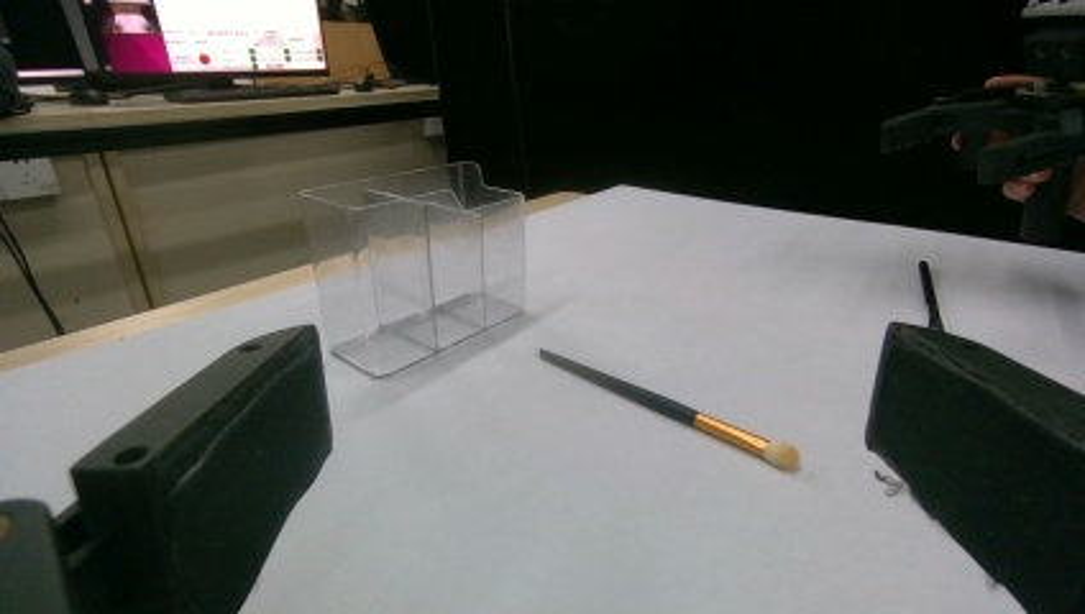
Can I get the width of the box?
131 millimetres

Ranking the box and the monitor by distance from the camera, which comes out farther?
the monitor

